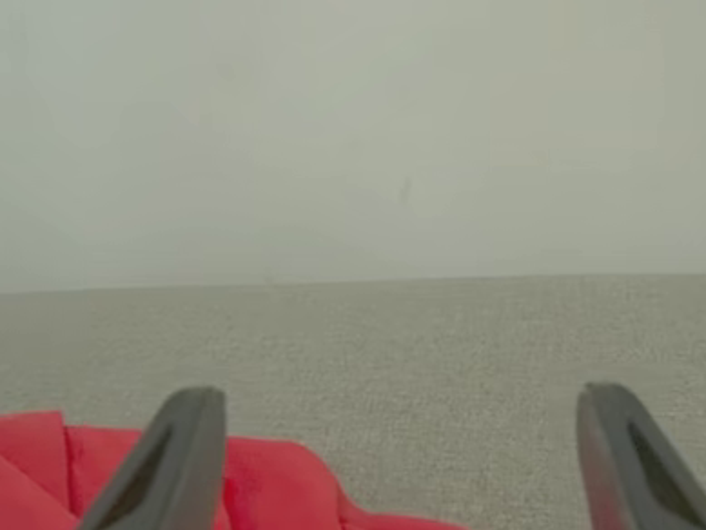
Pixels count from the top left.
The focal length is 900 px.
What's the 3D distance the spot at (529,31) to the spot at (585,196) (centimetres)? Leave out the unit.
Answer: 11.5
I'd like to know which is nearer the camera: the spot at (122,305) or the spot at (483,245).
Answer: spot at (122,305)
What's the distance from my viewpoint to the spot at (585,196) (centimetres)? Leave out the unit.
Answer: 58.9
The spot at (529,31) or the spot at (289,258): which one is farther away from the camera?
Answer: spot at (289,258)
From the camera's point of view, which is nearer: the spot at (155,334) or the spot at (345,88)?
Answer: spot at (155,334)
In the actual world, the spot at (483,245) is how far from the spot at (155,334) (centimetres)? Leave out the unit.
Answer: 26.2
